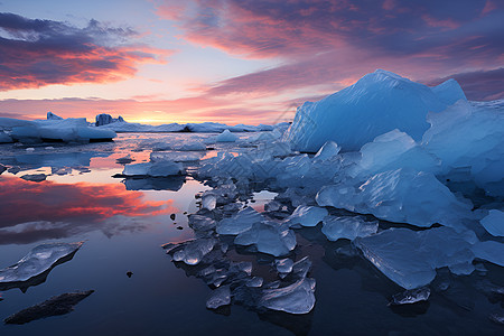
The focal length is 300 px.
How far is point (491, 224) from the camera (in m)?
3.403
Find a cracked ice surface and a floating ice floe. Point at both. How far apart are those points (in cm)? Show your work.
Cracked ice surface: pixel (418, 253), depth ~ 278.4 cm
Floating ice floe: pixel (400, 199), depth ~ 400.3 cm
Gap across the image ~ 57.0 cm
Depth gap = 400.3 - 278.4 = 121.9 cm
Distance = sqrt(gap across the image**2 + depth gap**2) = sqrt(57.0**2 + 121.9**2) = 134.6 cm
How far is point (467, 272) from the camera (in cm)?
269.6
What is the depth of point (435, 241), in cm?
289.4
